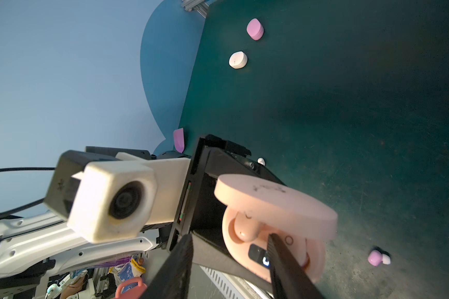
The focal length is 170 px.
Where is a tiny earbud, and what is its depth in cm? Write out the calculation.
Pixel: (247, 226)
Edge pixels: (234, 221), (258, 235)
Apparent span = sqrt((258 - 234)**2 + (235 - 221)**2) = 28 px
Actual span ~ 1.5 cm
Depth = focal length * actual span / apparent span = 170 * 1.5 / 28 = 9.1 cm
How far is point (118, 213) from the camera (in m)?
0.08
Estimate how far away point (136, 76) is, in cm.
65.0
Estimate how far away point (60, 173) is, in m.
0.09
